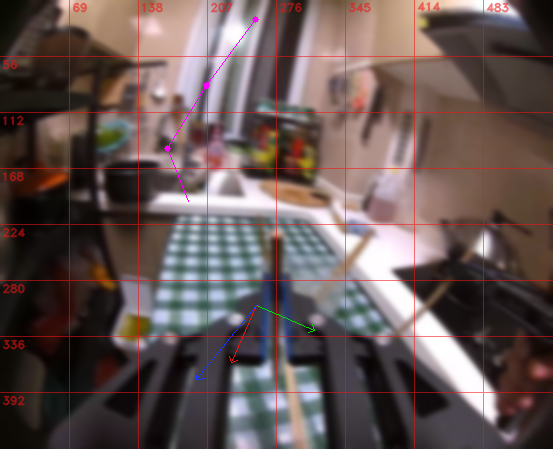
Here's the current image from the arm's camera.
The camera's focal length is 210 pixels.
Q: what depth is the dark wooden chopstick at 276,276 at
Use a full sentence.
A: From the viewpoint of this photo, the dark wooden chopstick at 276,276 is 11.2 cm away.
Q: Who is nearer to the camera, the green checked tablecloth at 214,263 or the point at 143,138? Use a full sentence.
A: In the comparison between the green checked tablecloth at 214,263 and the point at 143,138, the closer to the camera is the green checked tablecloth at 214,263.
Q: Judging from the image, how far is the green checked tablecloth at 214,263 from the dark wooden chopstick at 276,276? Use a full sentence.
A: From the green checked tablecloth at 214,263 to the dark wooden chopstick at 276,276 it is 44.1 cm.
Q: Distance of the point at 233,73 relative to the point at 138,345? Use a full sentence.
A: The segment joining the point at 138,345 and the point at 233,73 has a length of 151.1 cm.
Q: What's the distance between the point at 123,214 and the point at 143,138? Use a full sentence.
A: The distance separating the point at 123,214 and the point at 143,138 is roughly 62.7 cm.
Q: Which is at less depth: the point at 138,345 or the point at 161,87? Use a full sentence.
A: Comparing the point at 138,345 and the point at 161,87, the smaller distance from the camera belongs to the point at 138,345.
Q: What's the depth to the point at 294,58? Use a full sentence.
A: Measured from the camera, the point at 294,58 is 107.3 cm away.
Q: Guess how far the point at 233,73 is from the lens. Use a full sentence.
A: The camera's distance to the point at 233,73 comes out to 106.1 cm.
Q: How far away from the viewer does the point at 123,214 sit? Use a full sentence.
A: Along the camera's viewing axis, the point at 123,214 is 62.6 cm out.
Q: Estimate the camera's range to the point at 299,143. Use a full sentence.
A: The point at 299,143 sits 111.1 cm from the camera.
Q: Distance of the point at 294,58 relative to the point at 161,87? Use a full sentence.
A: As the crow flies, the point at 161,87 to the point at 294,58 is 84.8 cm.
